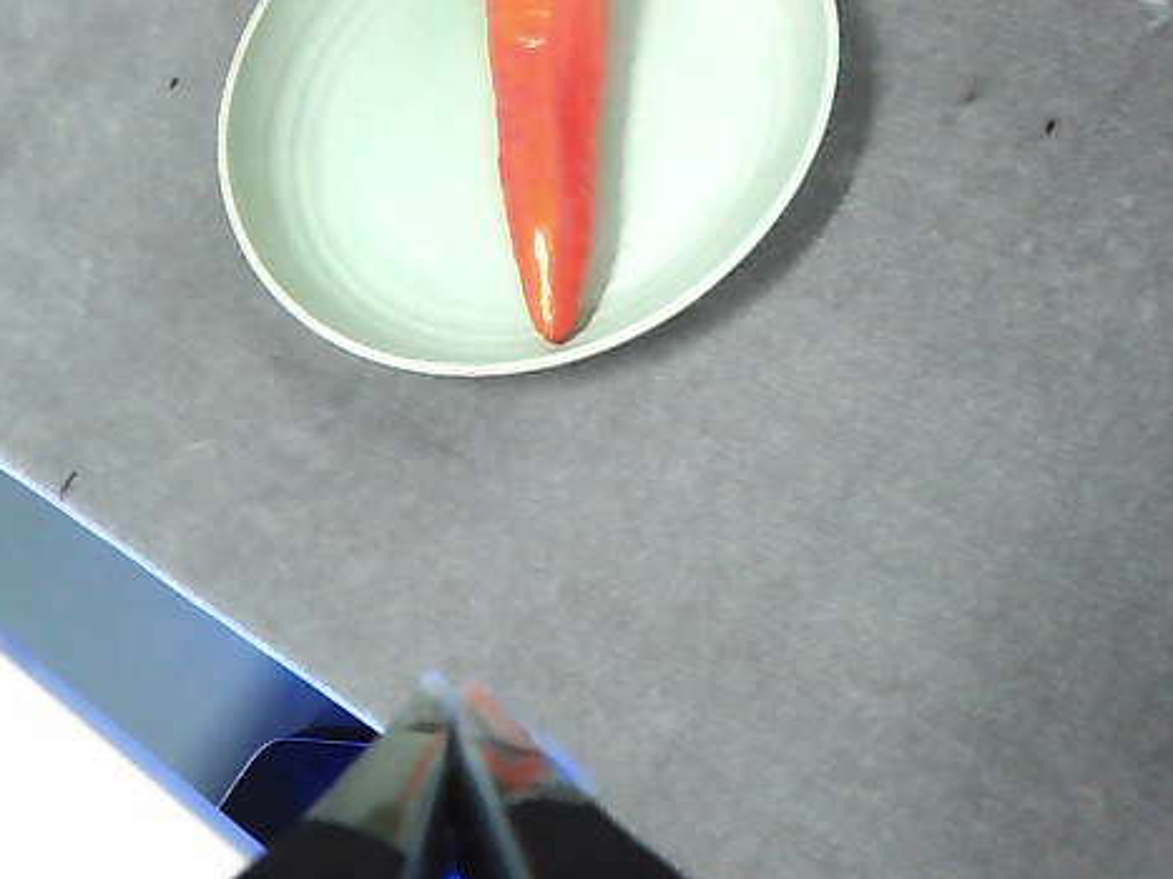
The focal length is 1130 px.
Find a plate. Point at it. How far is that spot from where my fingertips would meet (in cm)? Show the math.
Where the fingertips would meet: pixel (453, 714), depth ≈ 13.4 cm
Plate: pixel (360, 116), depth ≈ 40.2 cm
Forward = object depth − fingertip depth = 40.2 − 13.4 = 26.8 cm
Right of the fingertips ≈ -3.3 cm
Down from the fingertips ≈ -16.1 cm
Distance = √(forward² + right² + down²) = √(26.8² + (-3.3)² + (-16.1)²) = 31.4 cm
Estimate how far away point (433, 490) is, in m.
0.35
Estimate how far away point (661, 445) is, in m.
0.34
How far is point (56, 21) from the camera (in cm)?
45.6
